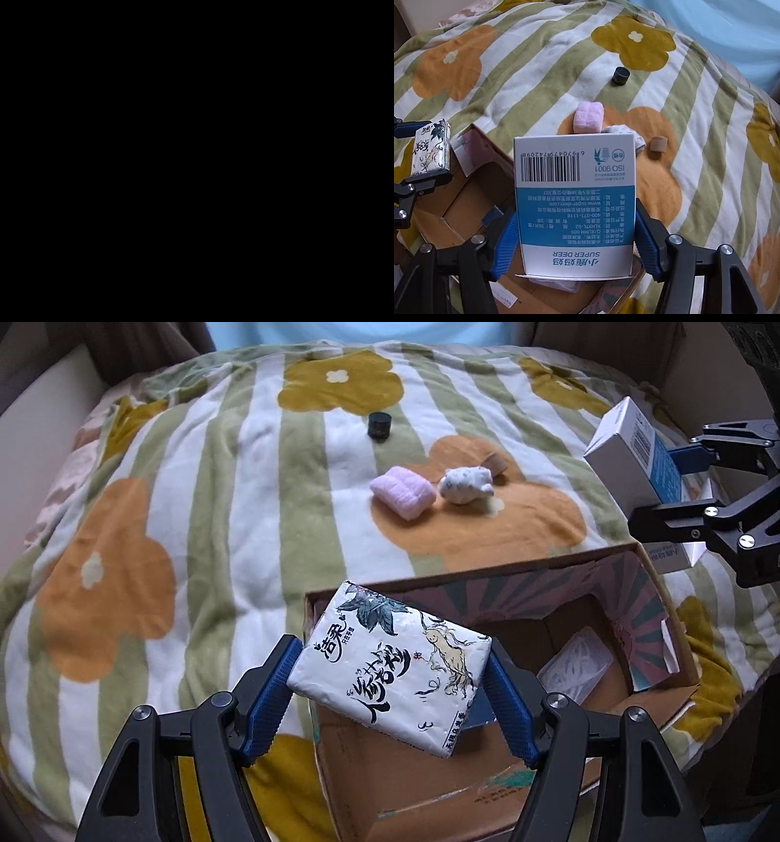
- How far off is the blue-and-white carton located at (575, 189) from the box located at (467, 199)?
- 277 millimetres
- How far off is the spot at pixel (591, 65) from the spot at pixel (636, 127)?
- 181 millimetres
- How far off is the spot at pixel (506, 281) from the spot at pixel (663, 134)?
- 375 millimetres
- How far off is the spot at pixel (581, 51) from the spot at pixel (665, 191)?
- 364 millimetres
